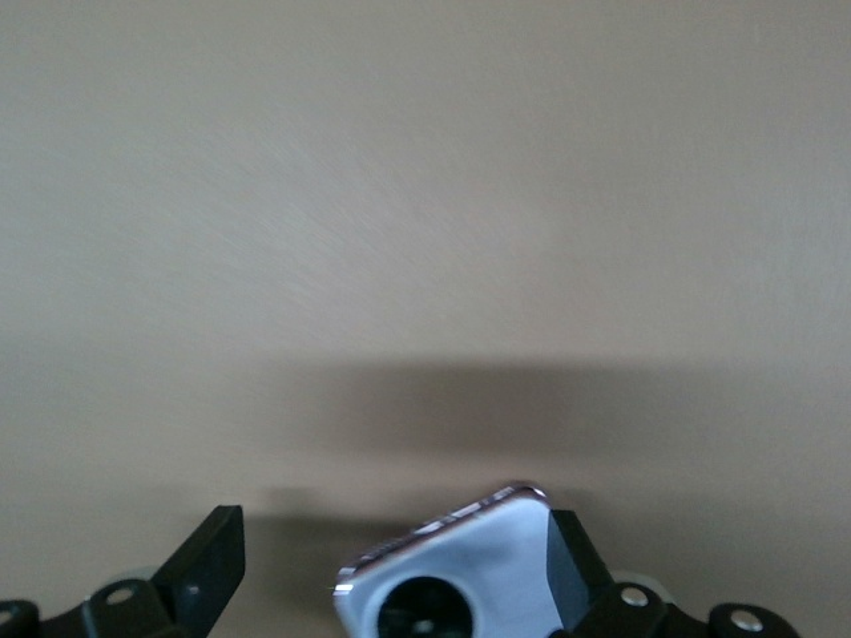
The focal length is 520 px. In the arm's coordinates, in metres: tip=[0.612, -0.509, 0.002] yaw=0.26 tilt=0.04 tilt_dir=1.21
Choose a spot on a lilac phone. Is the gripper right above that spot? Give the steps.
Lilac phone: pixel (459, 572)
Going straight down, the gripper lands at: (399, 499)
Gap right in the picture ≈ 0.020 m
Gap up in the picture ≈ -0.020 m
Picture right, in the arm's axes = (cos(yaw), sin(yaw)) = (cos(0.26), sin(0.26)) = (0.966, 0.257)
Picture up, in the arm's axes = (-sin(yaw), cos(yaw)) = (-0.257, 0.966)
Move = gap right · picture right + gap up · picture up = 0.020 · (0.966, 0.257) + (-0.020) · (-0.257, 0.966) = (0.024, -0.014) m
New position = tip + move = (0.612, -0.509) + (0.024, -0.014) = (0.636, -0.523) m
Length of the move = √(0.024² + (-0.014)²) = 0.028 m
Lined up (within 0.02 m)? 0.028 ≥ 0.02, so no
